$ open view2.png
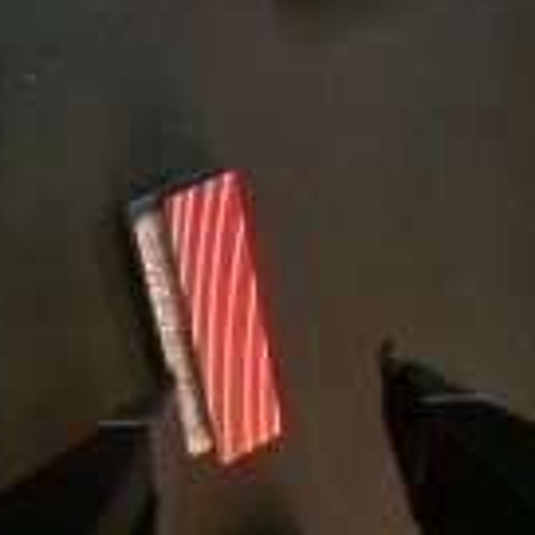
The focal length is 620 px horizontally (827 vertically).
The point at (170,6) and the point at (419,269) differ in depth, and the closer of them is the point at (170,6).
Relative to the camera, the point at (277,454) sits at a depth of 10.0 inches.
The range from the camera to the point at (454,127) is 9.9 inches.
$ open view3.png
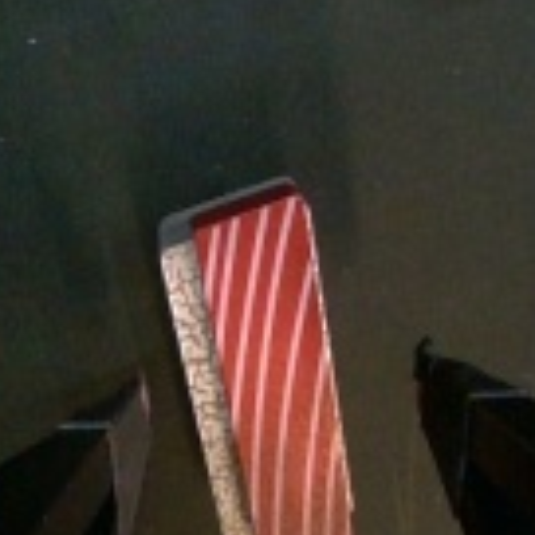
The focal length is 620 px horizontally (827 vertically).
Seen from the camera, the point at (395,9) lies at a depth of 6.2 inches.
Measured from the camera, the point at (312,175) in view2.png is 9.3 inches away.
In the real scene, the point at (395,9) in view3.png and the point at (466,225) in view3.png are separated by 2.0 inches, point to point.
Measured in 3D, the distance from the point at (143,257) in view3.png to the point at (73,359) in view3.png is 1.2 inches.
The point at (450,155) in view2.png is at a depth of 10.0 inches.
